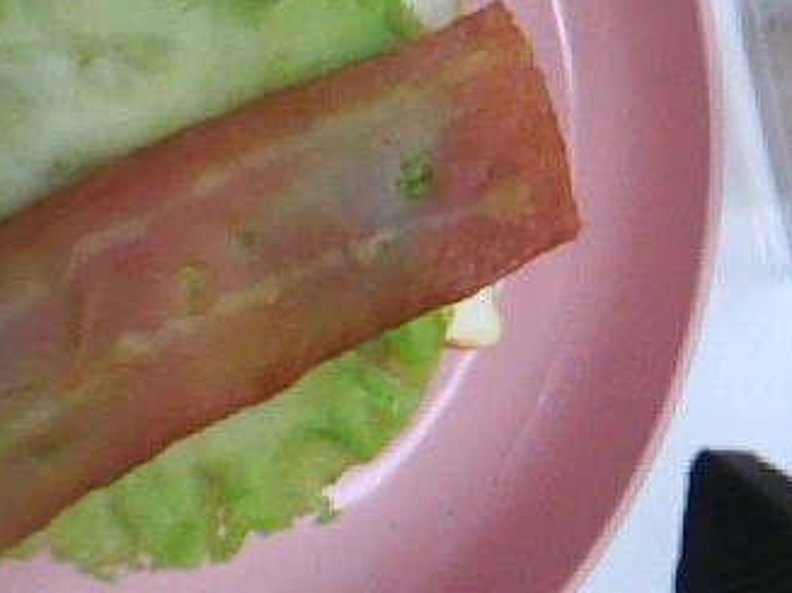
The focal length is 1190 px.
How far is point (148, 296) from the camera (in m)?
0.166
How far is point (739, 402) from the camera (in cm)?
28.4
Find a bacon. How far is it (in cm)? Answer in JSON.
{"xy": [27, 357], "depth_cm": 15.9}
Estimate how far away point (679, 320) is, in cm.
22.9
